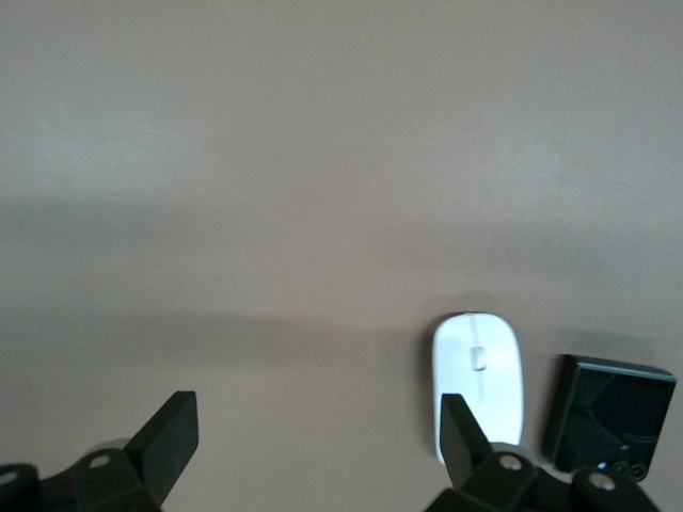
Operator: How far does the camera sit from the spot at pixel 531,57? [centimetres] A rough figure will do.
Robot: 26 cm.
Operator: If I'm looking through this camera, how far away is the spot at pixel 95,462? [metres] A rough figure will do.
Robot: Its depth is about 0.10 m.
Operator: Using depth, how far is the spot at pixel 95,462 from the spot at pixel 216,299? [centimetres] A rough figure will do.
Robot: Somewhere around 18 cm.
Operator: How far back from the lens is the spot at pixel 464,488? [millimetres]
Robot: Close to 93 mm.
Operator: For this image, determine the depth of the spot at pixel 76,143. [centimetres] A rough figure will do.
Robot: That's 26 cm.
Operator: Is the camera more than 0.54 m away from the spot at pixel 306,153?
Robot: No
